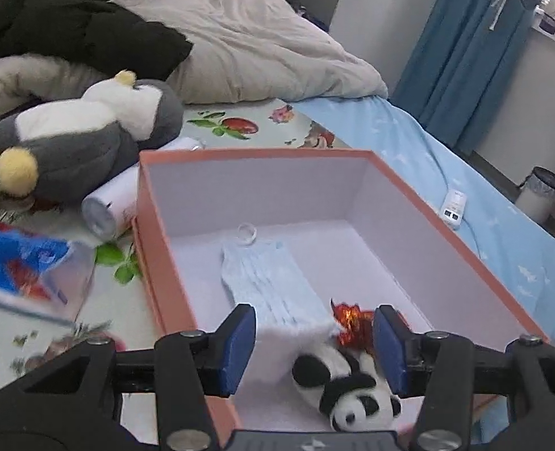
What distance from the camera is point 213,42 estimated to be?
78.9cm

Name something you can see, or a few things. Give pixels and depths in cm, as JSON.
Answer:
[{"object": "beige duvet", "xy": [259, 47], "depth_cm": 92.0}, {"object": "black jacket", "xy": [4, 7], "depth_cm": 54.5}, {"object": "pink-rimmed open box", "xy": [259, 154], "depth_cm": 48.7}, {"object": "white cylinder", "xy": [112, 206], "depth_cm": 44.6}]

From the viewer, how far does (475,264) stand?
41.6cm

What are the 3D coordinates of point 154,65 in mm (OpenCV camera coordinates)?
(-205, -259, 641)

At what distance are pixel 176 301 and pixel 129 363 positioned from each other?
0.227 m

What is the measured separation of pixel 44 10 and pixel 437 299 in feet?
2.356

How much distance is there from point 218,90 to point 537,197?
1.827 metres

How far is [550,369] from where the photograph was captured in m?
0.076

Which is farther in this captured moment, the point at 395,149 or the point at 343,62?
the point at 343,62

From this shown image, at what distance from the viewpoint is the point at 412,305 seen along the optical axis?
0.504m

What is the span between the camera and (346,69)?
1.040 metres

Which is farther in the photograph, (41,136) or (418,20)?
(418,20)

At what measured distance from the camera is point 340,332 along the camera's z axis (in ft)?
1.383

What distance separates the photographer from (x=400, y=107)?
2.548m

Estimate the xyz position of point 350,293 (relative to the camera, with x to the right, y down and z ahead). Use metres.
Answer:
(0.087, 0.082, 0.503)

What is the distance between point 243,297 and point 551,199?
2.020 metres

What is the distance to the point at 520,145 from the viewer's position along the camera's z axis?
2.132 meters

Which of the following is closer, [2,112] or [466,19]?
[2,112]
